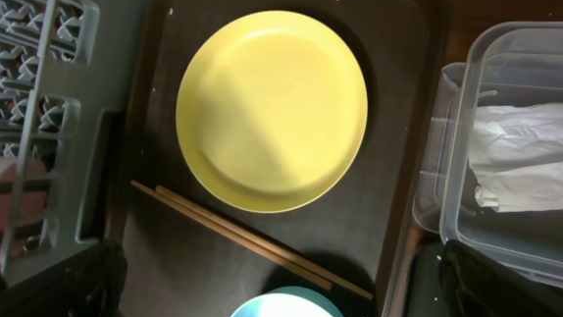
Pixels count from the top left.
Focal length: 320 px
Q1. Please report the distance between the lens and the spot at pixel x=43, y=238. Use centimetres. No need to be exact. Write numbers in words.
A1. Thirty-one centimetres

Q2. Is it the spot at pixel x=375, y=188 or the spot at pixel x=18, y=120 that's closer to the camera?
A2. The spot at pixel x=375, y=188

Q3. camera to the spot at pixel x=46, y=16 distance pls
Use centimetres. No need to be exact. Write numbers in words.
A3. Twenty-seven centimetres

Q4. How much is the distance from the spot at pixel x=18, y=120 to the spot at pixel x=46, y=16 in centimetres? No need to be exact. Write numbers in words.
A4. Twenty centimetres

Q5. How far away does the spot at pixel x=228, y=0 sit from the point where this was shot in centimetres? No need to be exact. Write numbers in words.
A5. Thirty-three centimetres

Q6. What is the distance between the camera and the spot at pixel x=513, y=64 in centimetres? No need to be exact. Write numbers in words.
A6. Twenty-three centimetres

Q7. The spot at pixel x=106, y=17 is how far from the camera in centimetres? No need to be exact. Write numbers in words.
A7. Thirty-one centimetres

